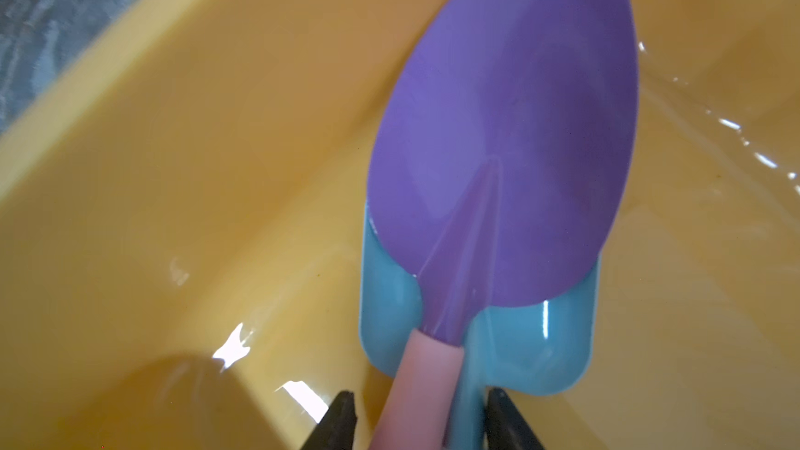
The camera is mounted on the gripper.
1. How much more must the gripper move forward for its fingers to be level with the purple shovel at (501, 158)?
0.028m.
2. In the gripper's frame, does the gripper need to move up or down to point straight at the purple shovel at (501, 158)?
Up.
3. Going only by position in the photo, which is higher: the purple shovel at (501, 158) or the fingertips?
The purple shovel at (501, 158).
